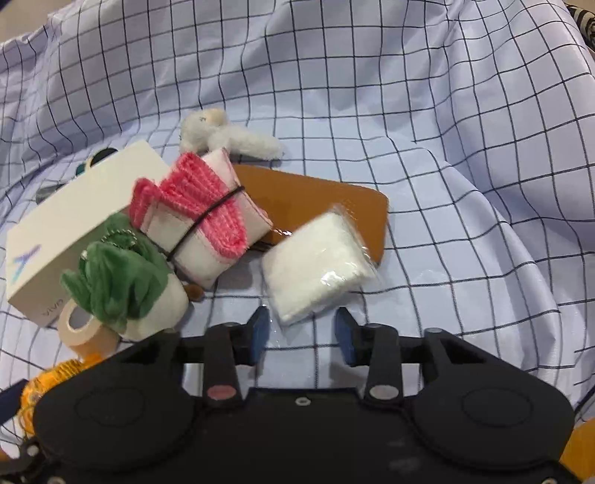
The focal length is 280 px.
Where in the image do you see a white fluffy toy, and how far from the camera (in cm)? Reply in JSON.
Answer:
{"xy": [219, 134], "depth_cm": 25.1}

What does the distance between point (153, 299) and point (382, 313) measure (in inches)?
5.64

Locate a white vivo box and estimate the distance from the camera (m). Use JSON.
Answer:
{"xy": [74, 216], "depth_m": 0.164}

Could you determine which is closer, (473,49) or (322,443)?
(322,443)

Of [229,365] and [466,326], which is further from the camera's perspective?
[466,326]

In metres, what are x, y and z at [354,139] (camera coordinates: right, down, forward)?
(0.059, -0.129, 0.313)

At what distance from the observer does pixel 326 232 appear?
0.165 meters

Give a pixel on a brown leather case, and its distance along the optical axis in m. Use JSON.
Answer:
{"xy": [320, 197], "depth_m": 0.222}

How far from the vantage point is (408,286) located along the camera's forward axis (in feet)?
0.618

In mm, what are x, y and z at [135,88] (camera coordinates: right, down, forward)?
(-241, -224, 294)

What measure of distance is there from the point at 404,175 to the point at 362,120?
0.109 metres

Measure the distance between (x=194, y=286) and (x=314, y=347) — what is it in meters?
0.087

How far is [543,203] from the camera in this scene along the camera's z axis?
6.43 inches

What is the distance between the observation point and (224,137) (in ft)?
0.825

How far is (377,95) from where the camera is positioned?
0.994 feet

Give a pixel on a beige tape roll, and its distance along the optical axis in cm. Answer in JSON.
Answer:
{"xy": [84, 331], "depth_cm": 13.7}

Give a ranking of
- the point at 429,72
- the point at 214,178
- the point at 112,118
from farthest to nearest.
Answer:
the point at 112,118, the point at 429,72, the point at 214,178

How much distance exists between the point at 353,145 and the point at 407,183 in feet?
0.285

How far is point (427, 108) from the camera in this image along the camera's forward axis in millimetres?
290

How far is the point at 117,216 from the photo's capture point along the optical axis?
149 mm

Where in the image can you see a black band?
[214, 205]

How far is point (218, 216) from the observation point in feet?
0.508
